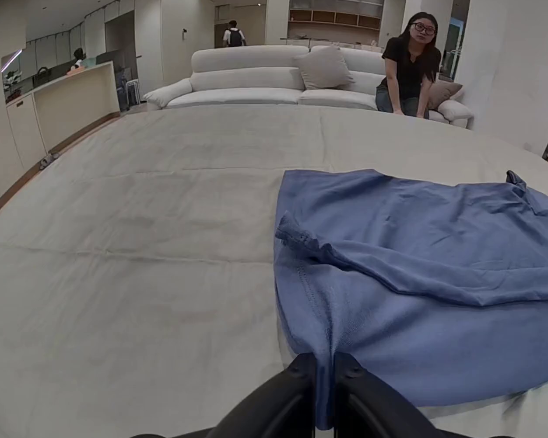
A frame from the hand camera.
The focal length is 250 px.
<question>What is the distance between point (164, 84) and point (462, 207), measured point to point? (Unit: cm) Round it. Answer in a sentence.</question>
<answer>The direct distance between point (164, 84) and point (462, 207) works out to 513 cm.</answer>
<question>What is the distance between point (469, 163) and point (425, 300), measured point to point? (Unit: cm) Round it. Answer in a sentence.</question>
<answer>The direct distance between point (469, 163) and point (425, 300) works out to 50 cm.</answer>
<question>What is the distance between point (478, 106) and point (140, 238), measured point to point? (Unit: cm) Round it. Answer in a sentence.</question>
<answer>The direct distance between point (478, 106) and point (140, 238) works out to 212 cm.</answer>
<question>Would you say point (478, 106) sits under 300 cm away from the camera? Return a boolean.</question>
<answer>true</answer>
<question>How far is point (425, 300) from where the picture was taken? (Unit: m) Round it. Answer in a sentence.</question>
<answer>Point (425, 300) sits 0.17 m from the camera.</answer>
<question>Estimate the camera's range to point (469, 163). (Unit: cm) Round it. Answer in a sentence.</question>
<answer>Measured from the camera, point (469, 163) is 47 cm away.</answer>
